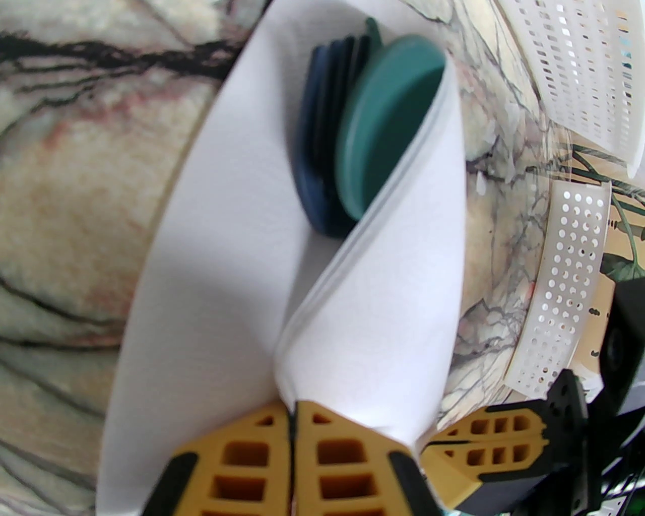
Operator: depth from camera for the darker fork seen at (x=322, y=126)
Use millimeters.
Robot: Its depth is about 73 mm.
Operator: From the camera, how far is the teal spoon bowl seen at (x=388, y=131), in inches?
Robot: Maybe 2.9 in.
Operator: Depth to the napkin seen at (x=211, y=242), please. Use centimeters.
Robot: It's about 6.7 cm away.
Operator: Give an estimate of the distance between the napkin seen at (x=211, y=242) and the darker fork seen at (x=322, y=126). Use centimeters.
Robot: That's roughly 3.5 cm.
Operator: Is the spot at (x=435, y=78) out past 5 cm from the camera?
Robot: Yep
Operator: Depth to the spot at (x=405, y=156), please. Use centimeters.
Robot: About 7.8 cm.
